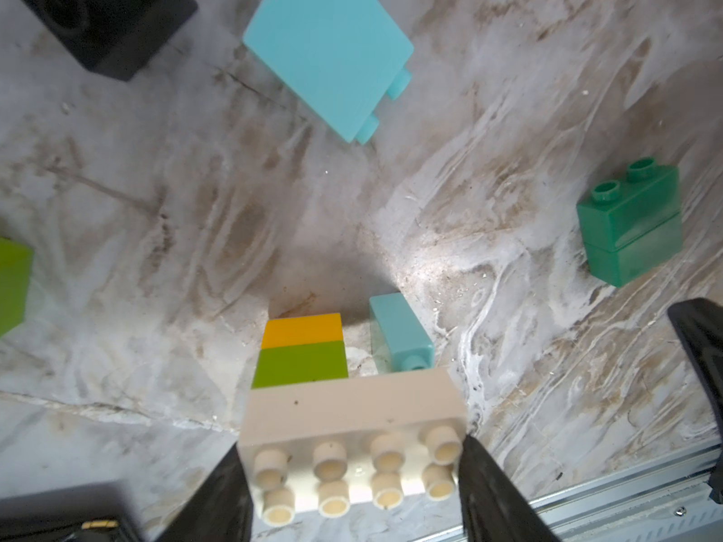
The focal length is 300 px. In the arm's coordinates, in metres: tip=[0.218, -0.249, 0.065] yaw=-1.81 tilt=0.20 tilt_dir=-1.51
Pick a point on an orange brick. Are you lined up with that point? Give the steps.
Orange brick: pixel (302, 330)
Spot straight below the gripper: (357, 453)
Gap right in the image ≈ -0.014 m
Gap up in the image ≈ 0.020 m
Image right, in the arm's axes = (cos(yaw), sin(yaw)) = (cos(-1.81), sin(-1.81)) = (-0.237, -0.972)
Image up, in the arm's axes = (-sin(yaw), cos(yaw)) = (0.972, -0.237)
Move = gap right * image right + gap up * image up = -0.014 * (-0.237, -0.972) + 0.020 * (0.972, -0.237) = (0.023, 0.009) m
Goal = tip + move = (0.218, -0.249) + (0.023, 0.009) = (0.241, -0.240) m
Length of the move = sqrt(0.023^2 + 0.009^2) = 0.025 m
Lined up (within 0.02 m)? 0.025 >= 0.02, so no
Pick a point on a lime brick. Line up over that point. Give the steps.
Lime brick: pixel (300, 363)
Spot straight below the gripper: (357, 453)
Gap right in the image ≈ -0.016 m
Gap up in the image ≈ 0.019 m
Image right, in the arm's axes = (cos(yaw), sin(yaw)) = (cos(-1.81), sin(-1.81)) = (-0.237, -0.972)
Image up, in the arm's axes = (-sin(yaw), cos(yaw)) = (0.972, -0.237)
Move = gap right * image right + gap up * image up = -0.016 * (-0.237, -0.972) + 0.019 * (0.972, -0.237) = (0.022, 0.011) m
Goal = tip + move = (0.218, -0.249) + (0.022, 0.011) = (0.240, -0.238) m
Length of the move = sqrt(0.022^2 + 0.011^2) = 0.025 m
Lined up before the move (within 0.02 m)? 0.025 >= 0.02, so no
